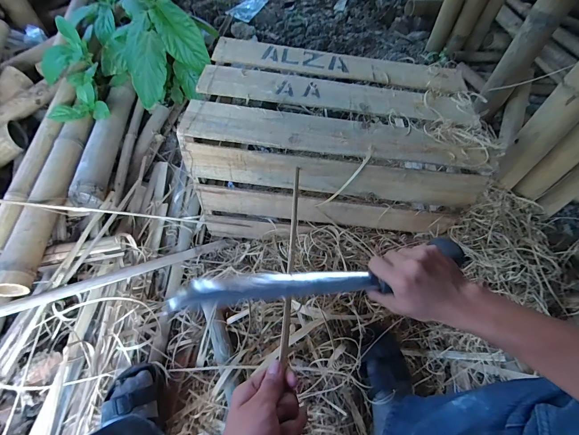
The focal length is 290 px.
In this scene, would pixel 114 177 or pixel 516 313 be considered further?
pixel 114 177

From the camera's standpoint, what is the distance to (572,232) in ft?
2.862

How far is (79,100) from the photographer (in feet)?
2.787

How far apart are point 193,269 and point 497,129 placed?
1.215 m

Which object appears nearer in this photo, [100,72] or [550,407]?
[550,407]

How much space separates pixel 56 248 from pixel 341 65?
81.3 cm

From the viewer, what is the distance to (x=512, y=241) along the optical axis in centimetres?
70.4

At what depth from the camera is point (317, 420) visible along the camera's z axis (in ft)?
1.832

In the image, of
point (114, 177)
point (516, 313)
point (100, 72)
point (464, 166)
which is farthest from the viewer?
point (100, 72)

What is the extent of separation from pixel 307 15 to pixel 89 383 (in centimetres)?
174.2

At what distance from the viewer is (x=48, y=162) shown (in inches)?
30.10

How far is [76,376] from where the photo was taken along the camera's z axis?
62.1 centimetres

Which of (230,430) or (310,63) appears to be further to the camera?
(310,63)

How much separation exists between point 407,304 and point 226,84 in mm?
524

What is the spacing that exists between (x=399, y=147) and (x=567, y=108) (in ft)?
1.404

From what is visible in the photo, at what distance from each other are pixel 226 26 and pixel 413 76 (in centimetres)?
104.4

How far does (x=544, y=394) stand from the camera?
0.337 meters

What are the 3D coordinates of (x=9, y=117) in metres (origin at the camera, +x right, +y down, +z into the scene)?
(-0.802, -0.285, 0.823)

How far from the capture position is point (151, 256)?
0.742m

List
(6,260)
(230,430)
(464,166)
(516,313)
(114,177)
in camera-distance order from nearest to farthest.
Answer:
(230,430), (516,313), (464,166), (6,260), (114,177)

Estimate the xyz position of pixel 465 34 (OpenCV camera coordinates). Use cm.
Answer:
(80.0, -83.0, 130.8)

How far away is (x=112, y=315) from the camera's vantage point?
2.247 ft

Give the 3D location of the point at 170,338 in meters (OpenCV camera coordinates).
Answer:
(-0.279, 0.285, 0.675)
